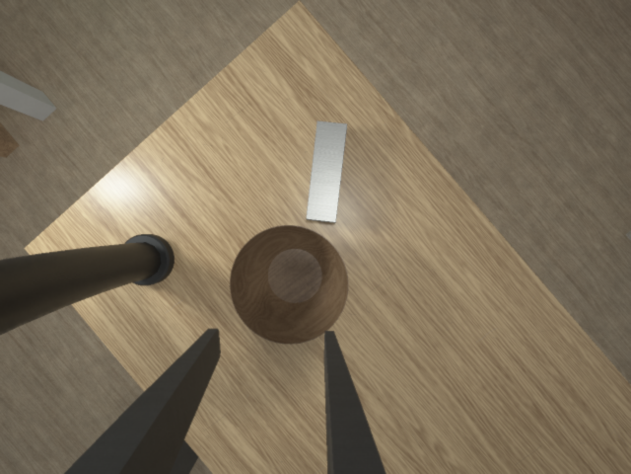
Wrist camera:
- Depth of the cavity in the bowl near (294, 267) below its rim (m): 0.08 m
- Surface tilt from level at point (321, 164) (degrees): 0 degrees
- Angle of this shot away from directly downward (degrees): 2 degrees
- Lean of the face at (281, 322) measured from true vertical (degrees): 28 degrees
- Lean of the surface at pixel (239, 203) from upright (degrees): 90 degrees
